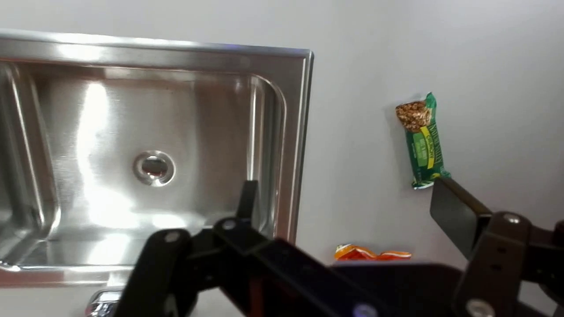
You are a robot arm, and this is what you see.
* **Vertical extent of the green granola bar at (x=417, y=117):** 2.8 cm.
